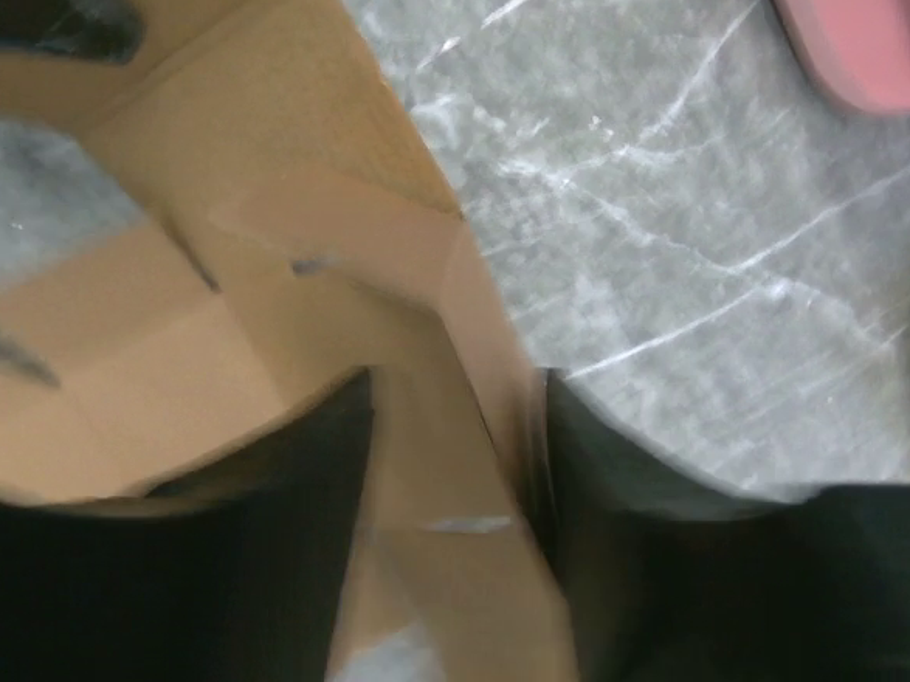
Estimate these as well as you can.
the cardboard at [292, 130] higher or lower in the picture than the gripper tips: higher
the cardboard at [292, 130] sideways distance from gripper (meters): left by 0.045
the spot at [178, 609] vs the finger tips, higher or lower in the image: lower
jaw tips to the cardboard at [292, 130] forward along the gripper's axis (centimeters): 5.9
